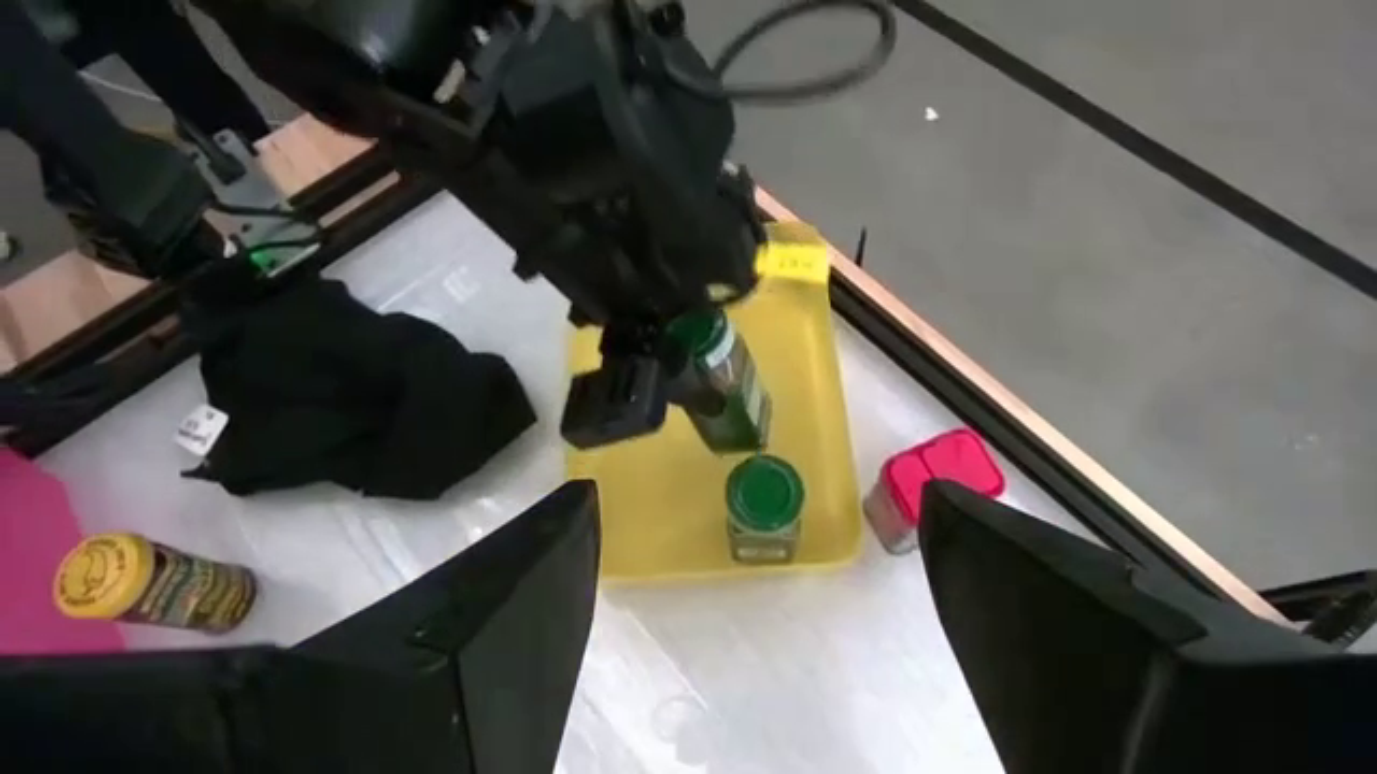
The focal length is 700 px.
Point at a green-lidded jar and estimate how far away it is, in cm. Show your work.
Pixel: (762, 482)
Opposite edges: (728, 508), (801, 508)
Size in pixels = 801 - 728 = 73 px
Real size: about 4.0 cm
Depth = focal length * real size / size in pixels = 700 * 4.0 / 73 = 38.4 cm
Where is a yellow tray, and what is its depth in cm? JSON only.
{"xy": [657, 474], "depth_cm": 50.9}
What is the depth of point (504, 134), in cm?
25.1
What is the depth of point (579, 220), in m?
0.295
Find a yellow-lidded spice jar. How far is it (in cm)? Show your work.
Pixel: (136, 581)
Opposite edges: (151, 621), (159, 544)
Size in pixels = sqrt((159 - 151)^2 + (621 - 544)^2) = 77 px
Real size: about 4.6 cm
Depth = focal length * real size / size in pixels = 700 * 4.6 / 77 = 41.8 cm
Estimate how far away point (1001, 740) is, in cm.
8.3
